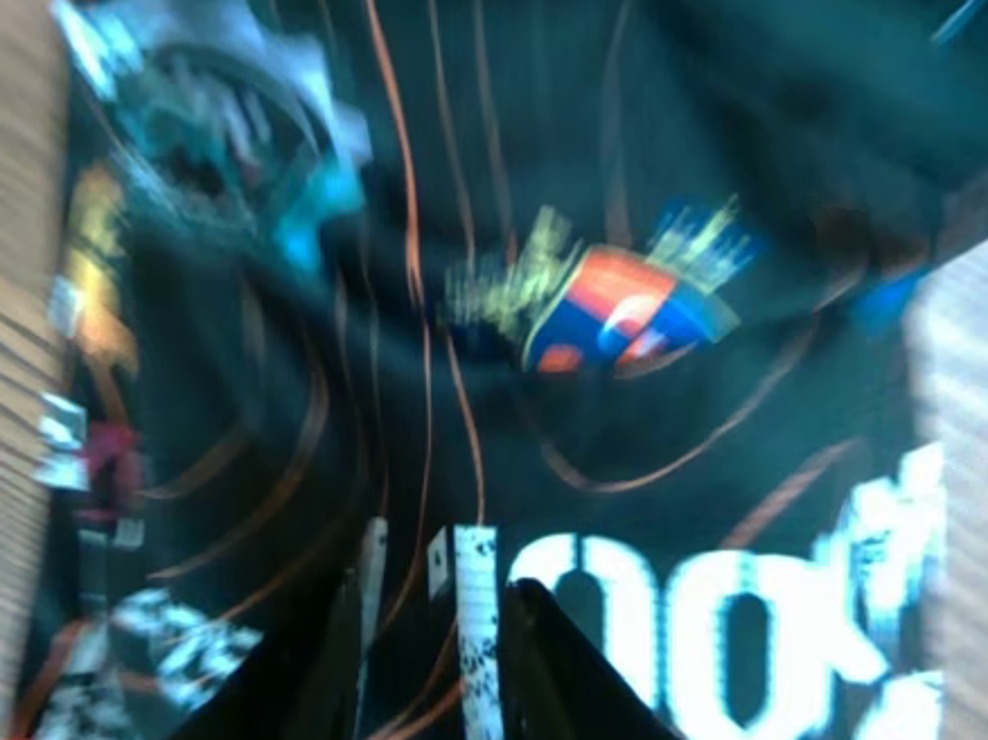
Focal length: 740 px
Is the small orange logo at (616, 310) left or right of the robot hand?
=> right
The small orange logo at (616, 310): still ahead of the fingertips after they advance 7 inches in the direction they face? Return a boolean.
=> false
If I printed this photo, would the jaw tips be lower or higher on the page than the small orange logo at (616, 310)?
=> lower
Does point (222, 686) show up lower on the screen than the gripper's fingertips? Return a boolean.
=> true
